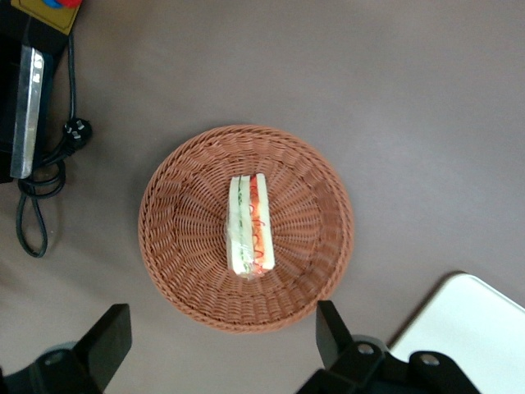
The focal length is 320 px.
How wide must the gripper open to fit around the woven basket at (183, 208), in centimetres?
I'd say 29.0 centimetres.
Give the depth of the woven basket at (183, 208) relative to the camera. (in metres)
About 0.466 metres.
